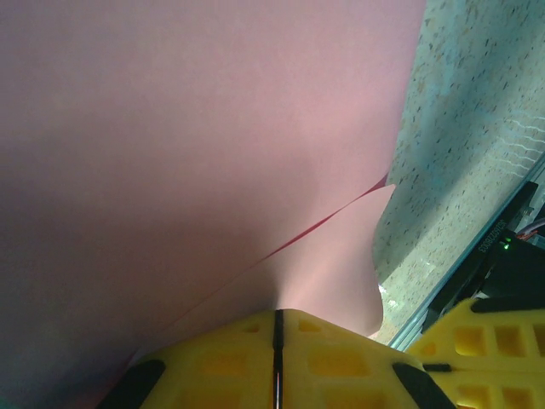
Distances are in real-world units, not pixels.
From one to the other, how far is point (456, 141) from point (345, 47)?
0.311ft

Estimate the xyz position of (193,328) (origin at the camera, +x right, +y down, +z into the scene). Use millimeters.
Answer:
(-17, 27, 72)

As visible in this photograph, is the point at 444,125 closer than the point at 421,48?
No

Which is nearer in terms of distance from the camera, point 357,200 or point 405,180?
point 357,200

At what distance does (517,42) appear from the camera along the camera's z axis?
13.3 cm

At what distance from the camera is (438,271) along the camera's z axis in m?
0.232

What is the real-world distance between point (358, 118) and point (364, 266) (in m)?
0.063

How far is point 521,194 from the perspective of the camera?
1.104 ft

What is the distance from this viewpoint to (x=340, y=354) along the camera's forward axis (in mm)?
68

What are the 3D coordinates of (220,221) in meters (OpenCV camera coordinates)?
(-0.010, 0.003, 0.064)

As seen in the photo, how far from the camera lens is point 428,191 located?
140mm

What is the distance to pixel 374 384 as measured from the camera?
0.056 metres

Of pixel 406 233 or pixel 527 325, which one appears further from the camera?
pixel 406 233

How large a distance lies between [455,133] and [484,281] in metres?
0.235

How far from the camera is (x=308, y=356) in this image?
0.066m

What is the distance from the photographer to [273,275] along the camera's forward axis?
0.084 m

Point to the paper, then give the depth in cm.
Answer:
[213, 128], 5.3 cm

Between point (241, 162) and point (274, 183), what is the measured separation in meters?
0.011
